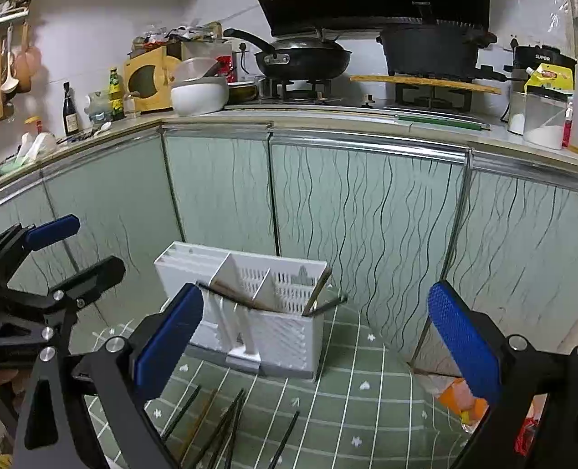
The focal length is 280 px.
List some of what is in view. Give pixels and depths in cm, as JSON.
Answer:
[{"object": "wok", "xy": [303, 57], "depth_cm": 68.7}, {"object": "white slotted utensil holder", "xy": [280, 340], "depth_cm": 34.7}, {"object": "cloth", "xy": [362, 397], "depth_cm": 36.2}]

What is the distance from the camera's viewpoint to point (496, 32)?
0.589 meters

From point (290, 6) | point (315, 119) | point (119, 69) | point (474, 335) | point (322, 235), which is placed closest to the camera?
point (474, 335)

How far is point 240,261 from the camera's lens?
0.397 metres

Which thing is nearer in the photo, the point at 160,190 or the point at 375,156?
the point at 375,156

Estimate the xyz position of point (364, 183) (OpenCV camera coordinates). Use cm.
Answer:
(15.9, -10.8, 57.1)

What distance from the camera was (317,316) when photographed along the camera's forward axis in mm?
327

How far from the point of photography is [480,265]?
0.493 metres

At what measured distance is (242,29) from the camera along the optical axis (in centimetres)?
110.1

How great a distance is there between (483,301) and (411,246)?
228mm

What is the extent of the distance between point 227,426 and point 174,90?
2.770 feet

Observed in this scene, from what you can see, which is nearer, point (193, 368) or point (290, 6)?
point (193, 368)

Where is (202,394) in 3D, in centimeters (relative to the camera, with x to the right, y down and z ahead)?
(-14.1, 25.4, 37.7)

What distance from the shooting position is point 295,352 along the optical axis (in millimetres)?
356

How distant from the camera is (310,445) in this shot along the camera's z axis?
30.3 centimetres

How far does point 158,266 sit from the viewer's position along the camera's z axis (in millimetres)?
376

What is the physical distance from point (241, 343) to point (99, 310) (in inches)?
27.59

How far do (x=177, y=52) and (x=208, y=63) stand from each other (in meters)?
0.351
